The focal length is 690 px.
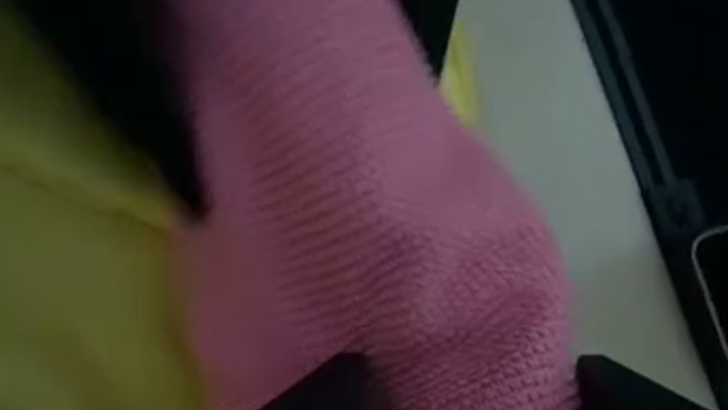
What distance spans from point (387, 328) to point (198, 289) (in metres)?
0.037

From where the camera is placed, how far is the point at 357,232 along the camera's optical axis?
103mm

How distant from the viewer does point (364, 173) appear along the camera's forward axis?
0.103 m

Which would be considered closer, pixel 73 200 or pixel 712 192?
pixel 73 200

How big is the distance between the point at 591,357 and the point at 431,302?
0.026 metres

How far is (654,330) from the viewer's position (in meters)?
0.196

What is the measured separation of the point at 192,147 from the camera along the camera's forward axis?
4.48 inches

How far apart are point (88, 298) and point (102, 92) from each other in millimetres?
38

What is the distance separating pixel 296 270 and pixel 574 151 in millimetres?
122

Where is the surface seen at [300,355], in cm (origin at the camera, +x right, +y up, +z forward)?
(-1.0, -2.4, 10.7)

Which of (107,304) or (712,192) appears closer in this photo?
(107,304)

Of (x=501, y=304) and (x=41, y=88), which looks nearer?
(x=501, y=304)

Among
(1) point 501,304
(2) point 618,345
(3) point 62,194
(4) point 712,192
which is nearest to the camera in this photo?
(1) point 501,304

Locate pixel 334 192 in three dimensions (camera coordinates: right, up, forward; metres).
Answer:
(-0.004, 0.002, 0.105)

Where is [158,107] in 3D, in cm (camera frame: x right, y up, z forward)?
(-2.9, 1.3, 10.0)

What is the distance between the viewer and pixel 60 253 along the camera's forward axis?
0.384 ft

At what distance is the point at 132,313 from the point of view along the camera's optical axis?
11.9cm

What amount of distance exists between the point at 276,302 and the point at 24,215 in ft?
0.146

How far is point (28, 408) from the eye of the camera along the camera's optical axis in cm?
10.4

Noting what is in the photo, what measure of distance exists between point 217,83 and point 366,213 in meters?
0.034

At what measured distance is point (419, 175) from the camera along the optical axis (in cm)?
10.6

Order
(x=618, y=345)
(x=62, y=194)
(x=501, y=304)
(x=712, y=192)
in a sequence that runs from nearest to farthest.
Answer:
(x=501, y=304) < (x=62, y=194) < (x=618, y=345) < (x=712, y=192)

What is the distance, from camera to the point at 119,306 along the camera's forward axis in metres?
0.118
